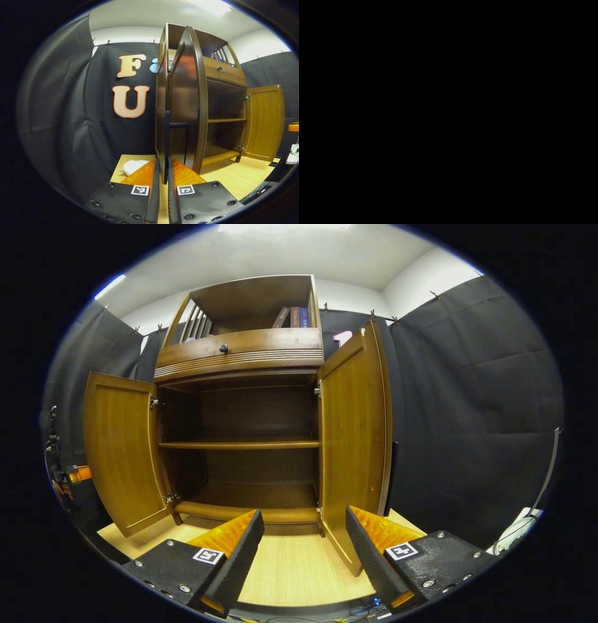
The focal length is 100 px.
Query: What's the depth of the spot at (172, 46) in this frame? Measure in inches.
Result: 29
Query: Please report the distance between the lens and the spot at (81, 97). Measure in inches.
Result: 28
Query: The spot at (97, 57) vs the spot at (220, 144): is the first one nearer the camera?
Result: no
